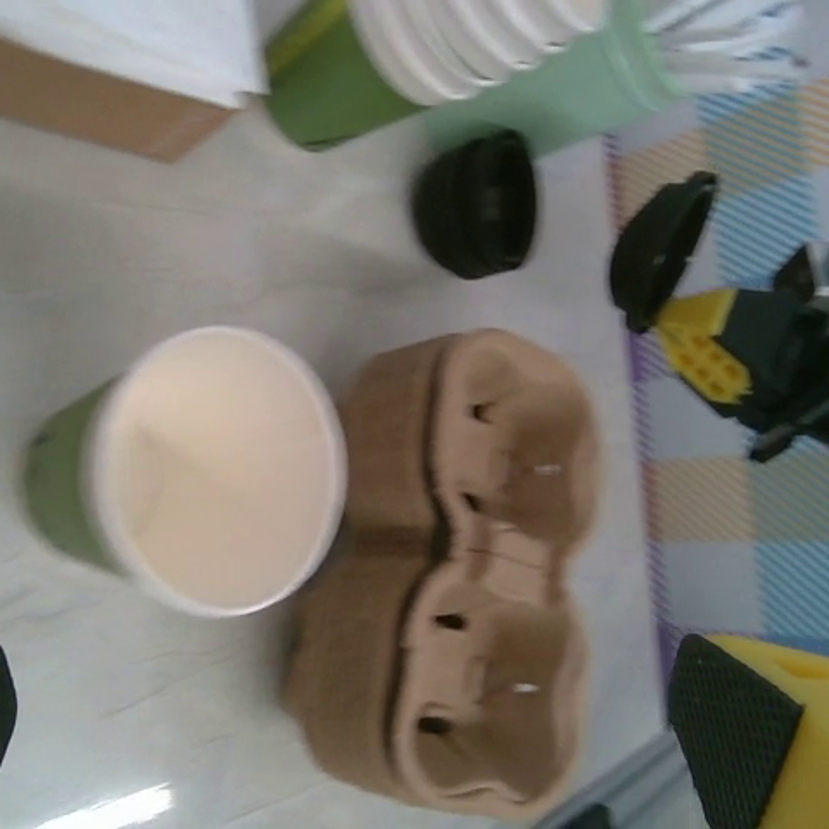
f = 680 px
Prompt: Distance and direction, both horizontal and vertical, from the gripper's aim to the black lid located at (658, 242)?
Response: 0.162 m to the right, 0.003 m up

Prompt: Determine the axial distance between the fingertips and the cup located at (190, 479).
Response: 0.189 m

Prompt: Work out how far left or right the cup located at (190, 479) is from the claw.
Response: 0.064 m to the left

Prompt: How far past the fingertips, in the pointing direction, is the black lid located at (658, 242)?
Response: 0.275 m

